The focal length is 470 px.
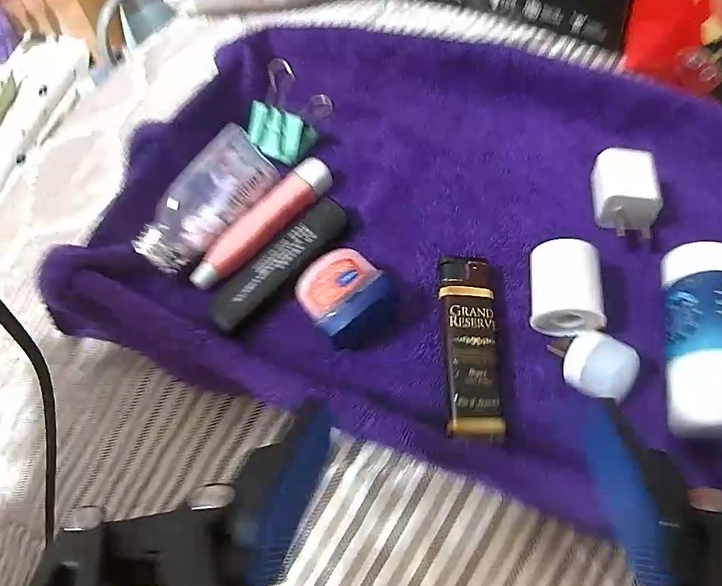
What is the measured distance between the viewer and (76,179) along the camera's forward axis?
32.5 cm

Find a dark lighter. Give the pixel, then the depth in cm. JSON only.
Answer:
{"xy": [471, 349], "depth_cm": 17.9}

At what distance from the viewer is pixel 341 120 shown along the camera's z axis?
0.881ft

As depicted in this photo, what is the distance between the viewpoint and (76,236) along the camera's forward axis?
29.2cm

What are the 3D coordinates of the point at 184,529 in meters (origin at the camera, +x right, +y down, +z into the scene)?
(-0.033, 0.041, 0.072)

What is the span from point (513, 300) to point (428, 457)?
83 millimetres

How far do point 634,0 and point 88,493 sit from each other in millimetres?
430

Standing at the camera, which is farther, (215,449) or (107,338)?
(107,338)

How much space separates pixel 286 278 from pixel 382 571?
0.132 m

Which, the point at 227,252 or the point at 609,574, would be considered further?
the point at 227,252

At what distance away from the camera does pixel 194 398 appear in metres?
0.214

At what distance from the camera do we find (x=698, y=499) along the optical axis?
6.2 centimetres

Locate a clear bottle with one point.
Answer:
(206, 198)

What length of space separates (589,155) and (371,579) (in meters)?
0.228

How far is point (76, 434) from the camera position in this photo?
22.0cm

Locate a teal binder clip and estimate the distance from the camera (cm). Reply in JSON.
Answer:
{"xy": [279, 134], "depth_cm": 25.6}

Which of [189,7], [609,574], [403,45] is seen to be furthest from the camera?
[189,7]

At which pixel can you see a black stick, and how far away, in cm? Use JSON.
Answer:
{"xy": [283, 264], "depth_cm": 21.7}

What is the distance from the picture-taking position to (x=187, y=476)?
19.8cm

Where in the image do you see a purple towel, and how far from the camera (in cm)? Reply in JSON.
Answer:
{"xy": [452, 161], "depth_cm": 23.7}

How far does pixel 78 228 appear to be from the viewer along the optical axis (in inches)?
11.65

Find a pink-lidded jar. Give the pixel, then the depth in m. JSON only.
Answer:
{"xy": [344, 294], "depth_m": 0.192}

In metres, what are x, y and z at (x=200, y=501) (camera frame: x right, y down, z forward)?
(-0.032, 0.039, 0.080)
